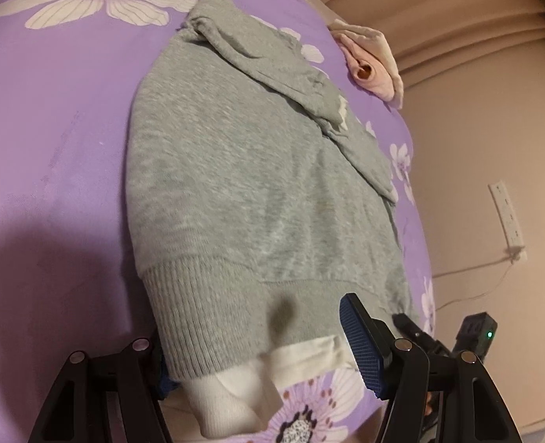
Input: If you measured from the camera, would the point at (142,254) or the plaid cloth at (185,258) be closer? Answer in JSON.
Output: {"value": null}
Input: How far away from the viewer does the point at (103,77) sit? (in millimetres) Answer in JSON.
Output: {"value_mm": 102}
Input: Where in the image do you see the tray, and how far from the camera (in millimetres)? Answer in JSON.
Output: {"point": null, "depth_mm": null}
